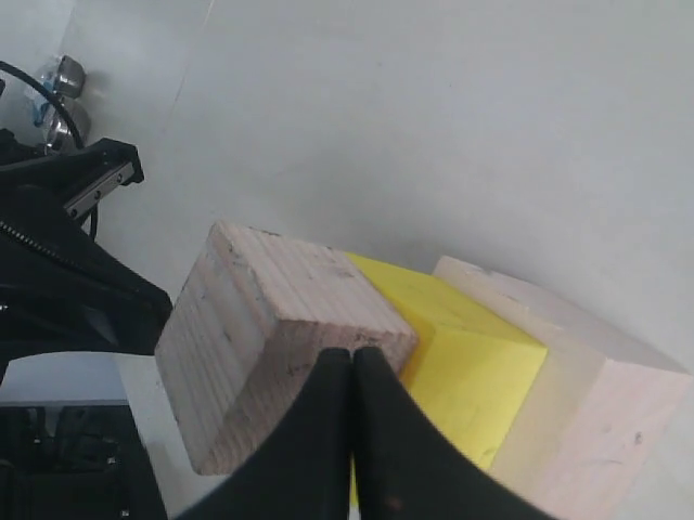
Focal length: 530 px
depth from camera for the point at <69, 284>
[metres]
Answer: 0.220 metres
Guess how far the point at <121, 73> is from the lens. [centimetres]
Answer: 104.5 centimetres
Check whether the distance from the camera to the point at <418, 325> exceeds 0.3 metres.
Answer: nope
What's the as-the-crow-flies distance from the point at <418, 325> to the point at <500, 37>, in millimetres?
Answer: 256 millimetres
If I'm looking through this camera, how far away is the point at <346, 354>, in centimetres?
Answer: 11.1 centimetres
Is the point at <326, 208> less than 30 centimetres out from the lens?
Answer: nope
